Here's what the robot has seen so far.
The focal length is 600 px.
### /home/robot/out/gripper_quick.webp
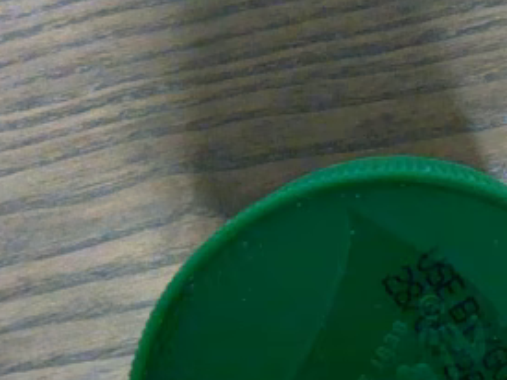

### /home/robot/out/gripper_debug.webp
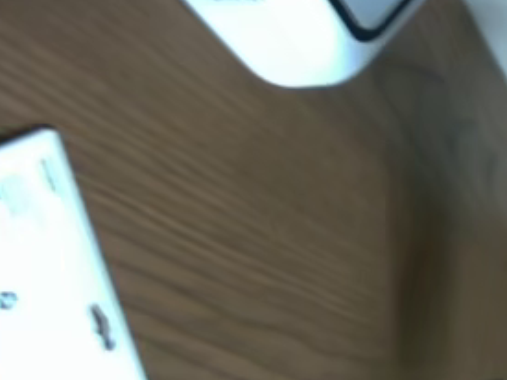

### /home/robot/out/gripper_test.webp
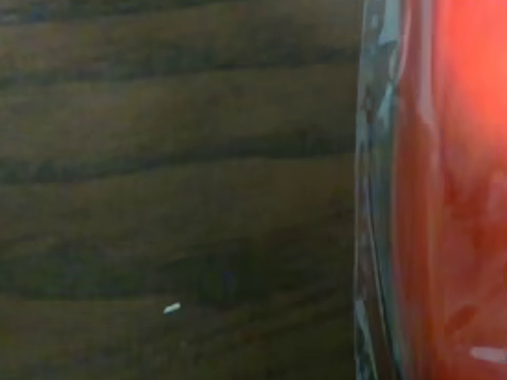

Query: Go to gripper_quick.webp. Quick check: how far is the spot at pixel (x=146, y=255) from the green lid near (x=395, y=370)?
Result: 3.2 inches.
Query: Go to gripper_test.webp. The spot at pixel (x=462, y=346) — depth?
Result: 3.4 inches.
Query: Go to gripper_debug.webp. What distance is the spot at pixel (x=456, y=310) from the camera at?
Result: 22.9 inches.
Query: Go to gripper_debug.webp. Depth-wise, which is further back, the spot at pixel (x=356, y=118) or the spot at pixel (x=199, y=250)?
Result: The spot at pixel (x=356, y=118).
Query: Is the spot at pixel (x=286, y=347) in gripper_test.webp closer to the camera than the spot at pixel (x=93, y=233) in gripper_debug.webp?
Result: Yes.
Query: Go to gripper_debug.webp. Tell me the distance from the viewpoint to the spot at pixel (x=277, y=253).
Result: 15.0 inches.
